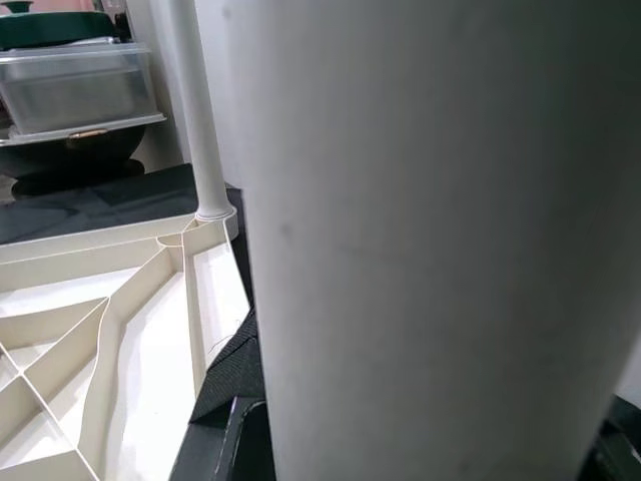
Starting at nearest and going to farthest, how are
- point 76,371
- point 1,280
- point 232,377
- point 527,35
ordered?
point 527,35 → point 232,377 → point 76,371 → point 1,280

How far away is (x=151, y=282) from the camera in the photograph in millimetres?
398

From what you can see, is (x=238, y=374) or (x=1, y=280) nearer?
(x=238, y=374)

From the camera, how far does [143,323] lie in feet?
1.14

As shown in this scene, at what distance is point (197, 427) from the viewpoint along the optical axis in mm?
63

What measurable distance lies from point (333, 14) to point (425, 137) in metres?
0.01

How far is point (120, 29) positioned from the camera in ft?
2.61

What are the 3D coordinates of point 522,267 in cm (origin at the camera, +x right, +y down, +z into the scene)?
(2.3, 0.4, 4.6)

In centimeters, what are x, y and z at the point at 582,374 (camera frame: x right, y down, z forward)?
(3.5, 1.9, 5.4)

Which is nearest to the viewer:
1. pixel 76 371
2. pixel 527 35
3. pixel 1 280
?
pixel 527 35

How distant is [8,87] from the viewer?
0.73 metres

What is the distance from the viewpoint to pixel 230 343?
2.91 inches

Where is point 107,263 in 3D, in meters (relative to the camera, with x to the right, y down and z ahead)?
(-0.230, 0.029, 0.435)

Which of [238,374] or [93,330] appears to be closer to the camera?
[238,374]

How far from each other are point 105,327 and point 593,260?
14.18 inches

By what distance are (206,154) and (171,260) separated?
152 millimetres

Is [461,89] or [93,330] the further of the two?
[93,330]

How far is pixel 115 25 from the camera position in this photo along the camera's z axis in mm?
801

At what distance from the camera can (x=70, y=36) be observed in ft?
2.52

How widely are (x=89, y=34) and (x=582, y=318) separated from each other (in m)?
0.96

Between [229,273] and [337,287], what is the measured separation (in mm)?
362

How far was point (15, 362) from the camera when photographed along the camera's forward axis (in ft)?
1.00

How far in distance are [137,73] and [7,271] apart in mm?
511
